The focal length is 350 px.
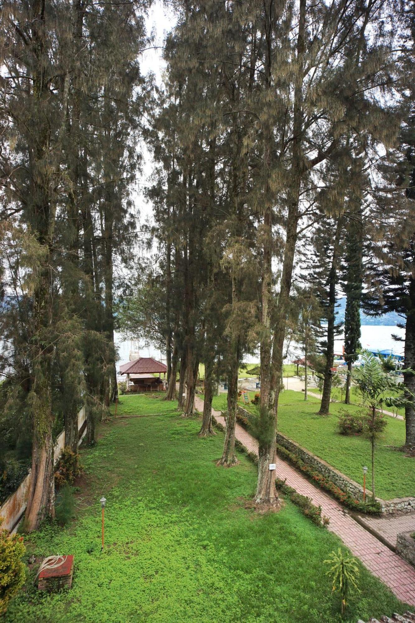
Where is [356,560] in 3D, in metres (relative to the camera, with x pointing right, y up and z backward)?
(2.72, -4.53, -6.32)

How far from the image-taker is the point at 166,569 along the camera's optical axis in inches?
236

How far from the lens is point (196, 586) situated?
5617 millimetres

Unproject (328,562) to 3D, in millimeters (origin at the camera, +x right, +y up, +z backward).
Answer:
(2074, -4290, -5938)

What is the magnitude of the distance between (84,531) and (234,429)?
5.23m

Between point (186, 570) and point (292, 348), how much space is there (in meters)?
5.98

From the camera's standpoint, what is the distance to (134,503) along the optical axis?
27.5ft

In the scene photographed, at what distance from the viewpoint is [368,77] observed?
7352mm

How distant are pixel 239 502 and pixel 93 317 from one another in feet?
21.9

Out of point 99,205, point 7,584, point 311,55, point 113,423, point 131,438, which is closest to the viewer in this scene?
point 7,584

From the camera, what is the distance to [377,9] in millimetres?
7914

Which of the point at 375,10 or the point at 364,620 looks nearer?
the point at 364,620

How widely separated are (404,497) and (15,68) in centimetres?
1390

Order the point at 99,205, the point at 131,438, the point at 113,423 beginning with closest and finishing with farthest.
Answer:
the point at 99,205 < the point at 131,438 < the point at 113,423

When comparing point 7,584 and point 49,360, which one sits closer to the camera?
point 7,584

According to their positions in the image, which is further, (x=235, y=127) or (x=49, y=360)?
(x=235, y=127)

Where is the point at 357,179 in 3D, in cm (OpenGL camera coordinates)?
(337, 296, -779)

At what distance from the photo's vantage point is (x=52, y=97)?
7.88 m

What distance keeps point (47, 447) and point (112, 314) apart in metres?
6.54

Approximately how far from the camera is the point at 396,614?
17.1ft

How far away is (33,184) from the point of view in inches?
298

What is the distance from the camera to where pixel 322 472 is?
34.9 ft

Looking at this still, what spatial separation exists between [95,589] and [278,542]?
3.49 meters
